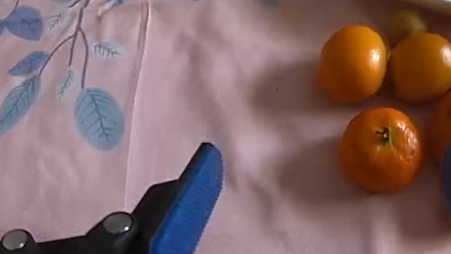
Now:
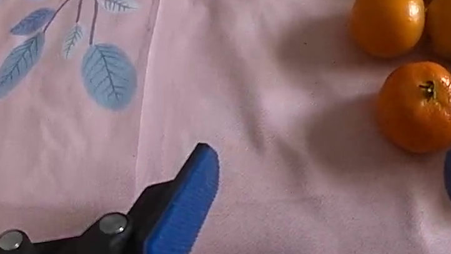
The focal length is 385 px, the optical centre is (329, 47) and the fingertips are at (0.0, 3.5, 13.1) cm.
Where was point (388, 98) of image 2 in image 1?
[350, 141]
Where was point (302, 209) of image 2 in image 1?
[272, 241]
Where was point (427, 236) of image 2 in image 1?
out of view
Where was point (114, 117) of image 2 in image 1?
[104, 157]
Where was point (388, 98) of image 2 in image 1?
[350, 142]
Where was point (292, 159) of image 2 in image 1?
[263, 197]
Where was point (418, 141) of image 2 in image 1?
[376, 181]
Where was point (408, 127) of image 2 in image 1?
[367, 170]
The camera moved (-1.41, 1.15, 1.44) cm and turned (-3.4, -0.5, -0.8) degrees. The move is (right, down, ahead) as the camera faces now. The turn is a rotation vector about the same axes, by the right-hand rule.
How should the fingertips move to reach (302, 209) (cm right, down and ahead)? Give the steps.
Match in image 1: (272, 241)
Lens distortion: too large to triangulate
Estimated depth ≈ 13.9 cm
Right of the camera ≈ -1.0 cm
Down from the camera ≈ 6.3 cm
Offset = (right, down, depth) − fingertips = (-1.0, 6.3, 13.9) − (0.0, 3.5, 13.1) = (-1.0, 2.8, 0.8) cm
If I closed now, would that point be between the fingertips? no
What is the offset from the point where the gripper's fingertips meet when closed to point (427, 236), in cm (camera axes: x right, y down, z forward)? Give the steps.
Match in image 1: out of view, so can't triangulate
Estimated depth ≈ 13.5 cm
Right of the camera ≈ 3.9 cm
Down from the camera ≈ 7.4 cm
Offset = (right, down, depth) − fingertips = (3.9, 7.4, 13.5) − (0.0, 3.5, 13.1) = (3.9, 3.9, 0.4) cm
If I closed now, would that point be between the fingertips? no
